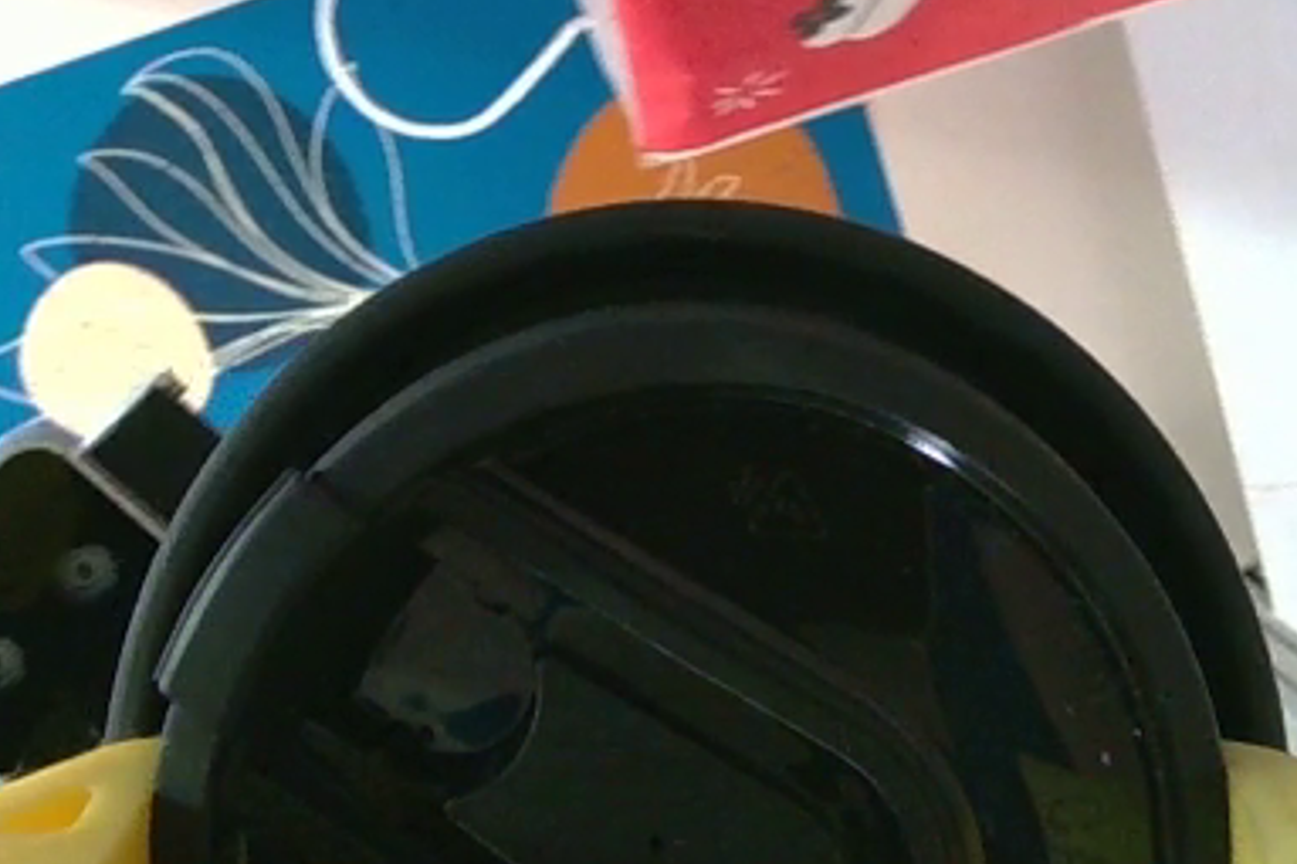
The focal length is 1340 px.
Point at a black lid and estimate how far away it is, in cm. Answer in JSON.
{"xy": [692, 753], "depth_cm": 8.5}
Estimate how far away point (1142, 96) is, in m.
0.74
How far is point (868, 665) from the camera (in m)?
0.09
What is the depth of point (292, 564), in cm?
8.3
